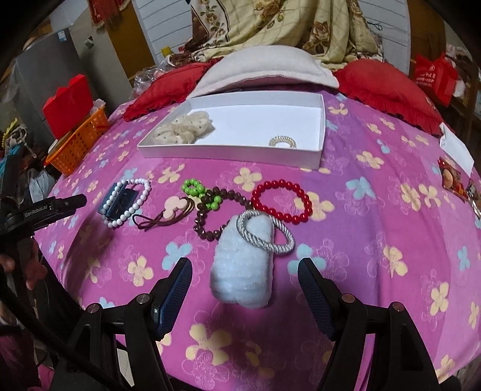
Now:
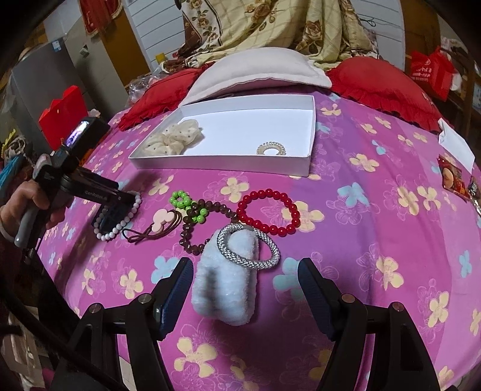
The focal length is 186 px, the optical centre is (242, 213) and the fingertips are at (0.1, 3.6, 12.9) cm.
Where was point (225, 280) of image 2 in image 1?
[245, 263]
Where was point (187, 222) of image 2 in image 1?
[201, 209]
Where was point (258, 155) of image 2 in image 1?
[270, 147]
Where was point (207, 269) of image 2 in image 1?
[226, 252]
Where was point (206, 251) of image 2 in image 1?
[224, 235]
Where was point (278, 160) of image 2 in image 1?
[289, 152]
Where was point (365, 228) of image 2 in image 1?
[372, 219]
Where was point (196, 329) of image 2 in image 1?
[211, 315]
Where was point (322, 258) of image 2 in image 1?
[333, 245]
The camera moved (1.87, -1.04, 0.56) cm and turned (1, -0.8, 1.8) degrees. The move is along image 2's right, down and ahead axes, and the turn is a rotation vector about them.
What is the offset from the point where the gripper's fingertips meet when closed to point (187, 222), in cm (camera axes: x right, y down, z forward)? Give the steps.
Same point in image 1: (201, 209)
Lens distortion: small
Corrected for the turn = (201, 209) rotated by (-1, 0.8, -1.8) degrees = (204, 213)
Shift in x = 204 - 187 = 17 px
Pixels from centre = 204 - 242 = -38 px
Depth = (focal length · move right - pixels from centre · move ahead) / shift = (186 · 1.87 - (-38) · 0.56) / 17 = (347.82 - (-21.28)) / 17 = 369.1 / 17 = 21.7 cm
Right of the camera ≈ -6.6 cm
Down from the camera ≈ 1.1 cm
From the fingertips = (right, down, depth) - fingertips = (-6.6, 1.1, 21.7) - (0.1, 3.6, 12.9) = (-6.7, -2.5, 8.8) cm
Is that point where the fingertips would close? no
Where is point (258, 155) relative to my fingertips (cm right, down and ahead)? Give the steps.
Same point in image 1: (270, 147)
Lens distortion: too large to triangulate
Estimated depth ≈ 21.4 cm
Right of the camera ≈ 1.9 cm
Down from the camera ≈ -6.9 cm
From the fingertips = (right, down, depth) - fingertips = (1.9, -6.9, 21.4) - (0.1, 3.6, 12.9) = (1.8, -10.5, 8.5) cm
Is that point where the fingertips would close? no
